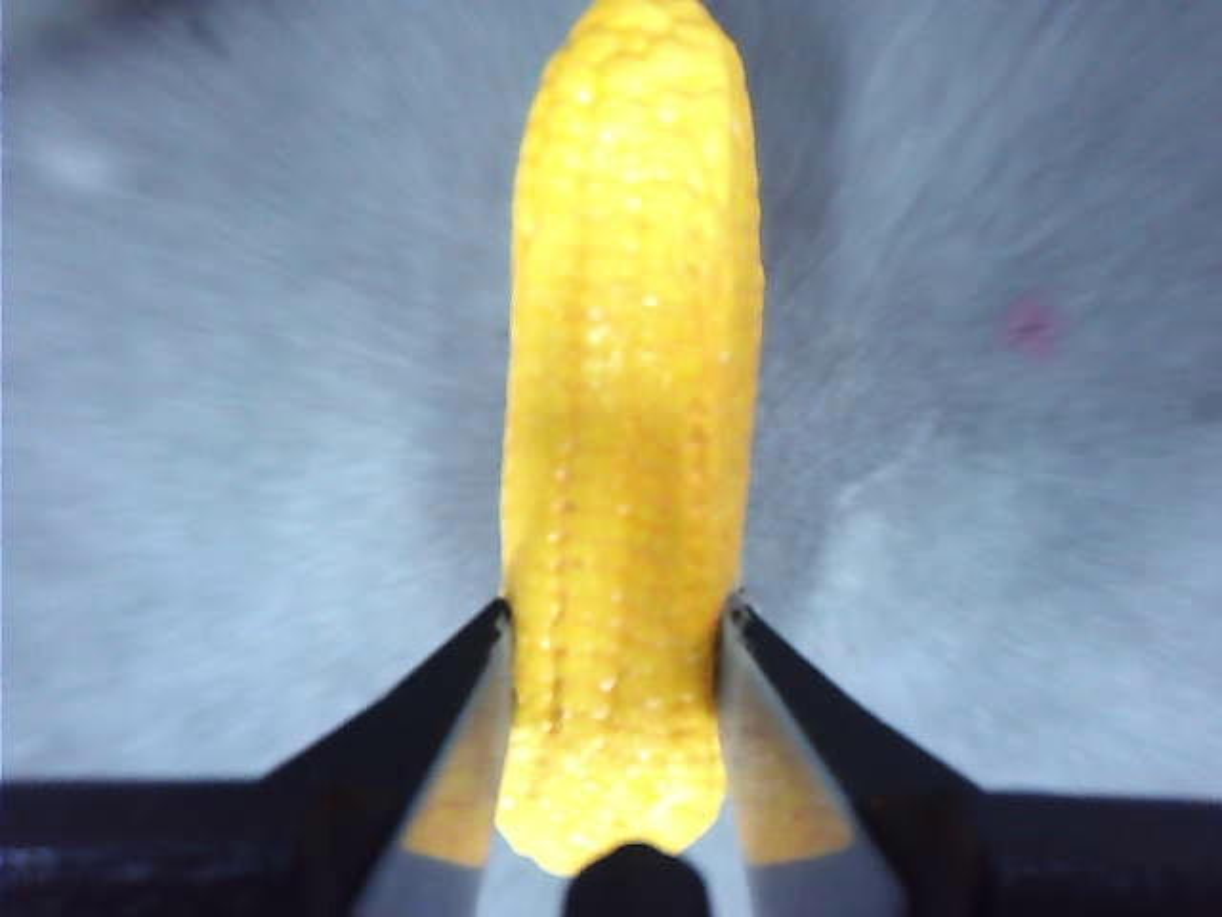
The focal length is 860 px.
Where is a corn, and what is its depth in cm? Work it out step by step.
Position in the image: (638, 276)
Endpoints: (506, 432), (748, 442)
Apparent size = √((748 − 506)² + (442 − 432)²) = 242 px
True size ≈ 3.5 cm
Distance from the camera = focal length × true size ÷ apparent size = 860 × 3.5 ÷ 242 = 12.4 cm
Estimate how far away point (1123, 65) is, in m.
0.147
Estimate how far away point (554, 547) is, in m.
0.118
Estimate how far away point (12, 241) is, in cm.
16.7
